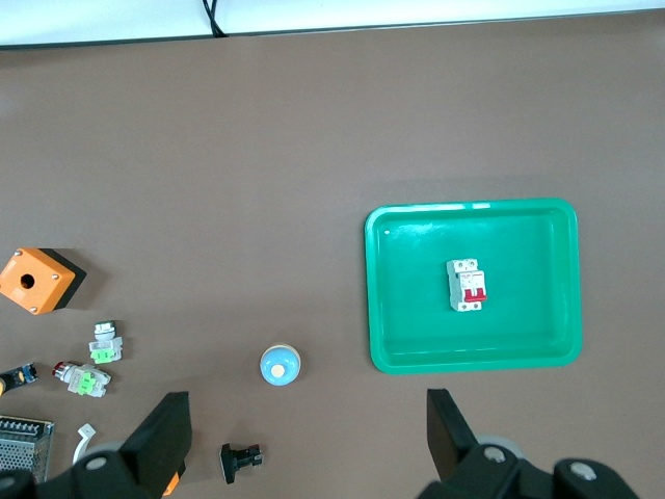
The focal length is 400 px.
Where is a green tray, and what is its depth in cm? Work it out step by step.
Pixel: (521, 239)
Opposite edges: (368, 291), (579, 280)
Span in pixels = sqrt((579 - 368)^2 + (291 - 280)^2) = 211 px
True span ≈ 33.5 cm
Distance from the camera = focal length * true span / span in pixels = 400 * 33.5 / 211 = 63.5 cm
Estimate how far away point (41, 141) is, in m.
0.652
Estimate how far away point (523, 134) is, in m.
0.651
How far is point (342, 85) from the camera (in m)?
0.650
